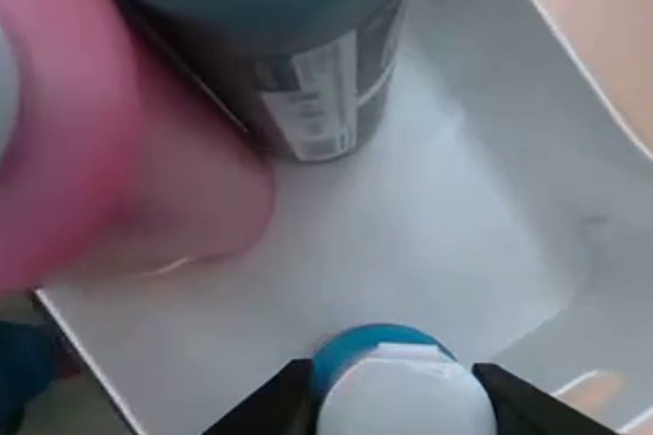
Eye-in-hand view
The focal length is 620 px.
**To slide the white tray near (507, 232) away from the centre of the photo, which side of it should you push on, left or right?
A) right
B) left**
B

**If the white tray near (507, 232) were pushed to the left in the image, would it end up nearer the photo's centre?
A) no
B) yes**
B

